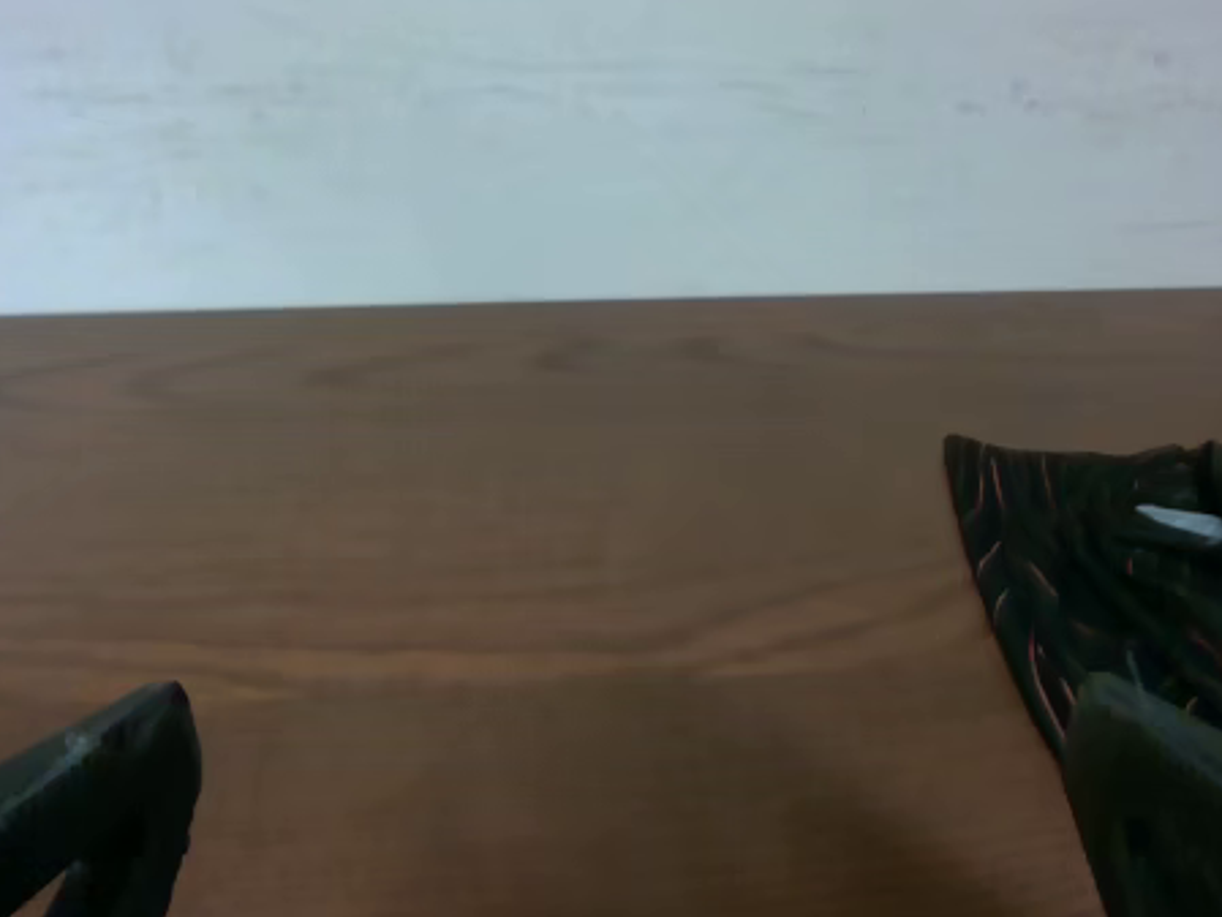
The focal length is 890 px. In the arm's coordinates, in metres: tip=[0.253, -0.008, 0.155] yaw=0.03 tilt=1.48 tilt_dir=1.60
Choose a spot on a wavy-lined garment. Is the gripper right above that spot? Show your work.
Wavy-lined garment: pixel (1166, 578)
Going straight down, the gripper lands: below the image
Gap right in the image ≈ 0.215 m
Gap up in the image ≈ 0.214 m
Image right, in the arm's axes = (cos(yaw), sin(yaw)) = (cos(0.03), sin(0.03)) = (1.000, 0.030)
Image up, in the arm's axes = (-sin(yaw), cos(yaw)) = (-0.030, 1.000)
Move = gap right × image right + gap up × image up = 0.215 × (1.000, 0.030) + 0.214 × (-0.030, 1.000) = (0.209, 0.220) m
Target = tip + move = (0.253, -0.008) + (0.209, 0.220) = (0.462, 0.212) m
Distance to move = √(0.209² + 0.220²) = 0.303 m
Lined up (within 0.02 m)? 0.303 ≥ 0.02, so no
